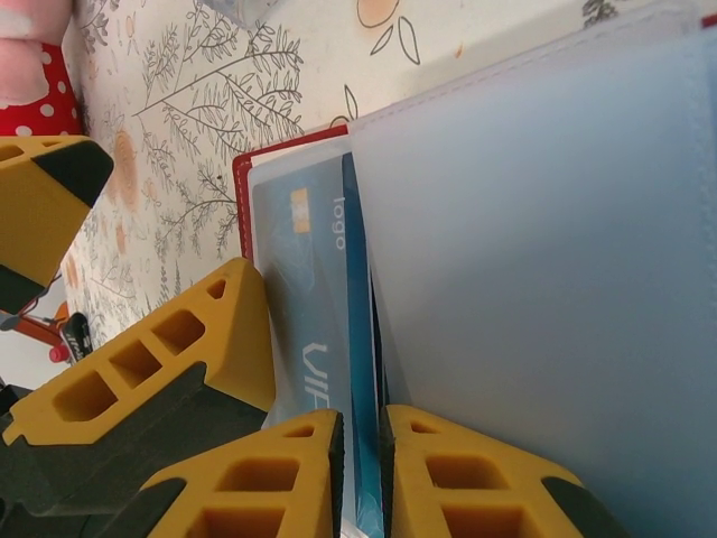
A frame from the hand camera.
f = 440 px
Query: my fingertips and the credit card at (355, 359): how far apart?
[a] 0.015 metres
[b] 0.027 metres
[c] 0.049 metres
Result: a
